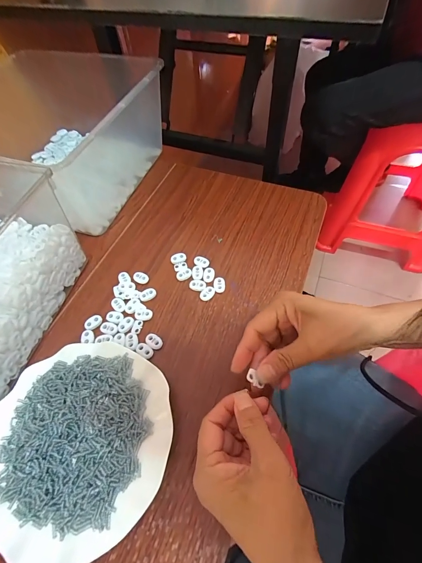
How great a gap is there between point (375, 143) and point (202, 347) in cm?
73.5

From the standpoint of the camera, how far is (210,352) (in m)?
0.336

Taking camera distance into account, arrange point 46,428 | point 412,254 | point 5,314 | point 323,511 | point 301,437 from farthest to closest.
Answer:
point 412,254 → point 301,437 → point 323,511 → point 5,314 → point 46,428

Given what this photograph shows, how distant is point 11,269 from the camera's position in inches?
12.58

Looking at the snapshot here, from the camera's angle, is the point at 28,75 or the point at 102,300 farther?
the point at 28,75

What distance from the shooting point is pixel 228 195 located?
0.472 m

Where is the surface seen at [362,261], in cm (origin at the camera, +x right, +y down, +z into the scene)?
(55.5, -7.2, 101.4)

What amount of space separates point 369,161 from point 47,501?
94.4 cm

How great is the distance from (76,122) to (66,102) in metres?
0.048

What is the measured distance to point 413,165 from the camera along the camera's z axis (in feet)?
3.442

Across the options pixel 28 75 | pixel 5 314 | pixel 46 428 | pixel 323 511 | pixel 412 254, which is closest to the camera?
pixel 46 428

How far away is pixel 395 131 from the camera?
0.689 meters

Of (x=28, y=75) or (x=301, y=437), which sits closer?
(x=301, y=437)

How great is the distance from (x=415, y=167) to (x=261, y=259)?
1039mm

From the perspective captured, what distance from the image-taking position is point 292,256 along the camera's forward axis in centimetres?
40.1

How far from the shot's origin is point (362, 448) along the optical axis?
1.177 ft

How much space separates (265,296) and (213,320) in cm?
7.7

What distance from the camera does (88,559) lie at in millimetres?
222

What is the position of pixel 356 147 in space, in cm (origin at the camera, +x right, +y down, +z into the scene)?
(41.9, -38.5, 79.6)

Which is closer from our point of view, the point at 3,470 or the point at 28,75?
the point at 3,470

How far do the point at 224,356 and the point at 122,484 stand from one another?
158mm

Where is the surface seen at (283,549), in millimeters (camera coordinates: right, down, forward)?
(45, 169, 174)

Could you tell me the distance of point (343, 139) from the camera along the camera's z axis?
2.405 feet
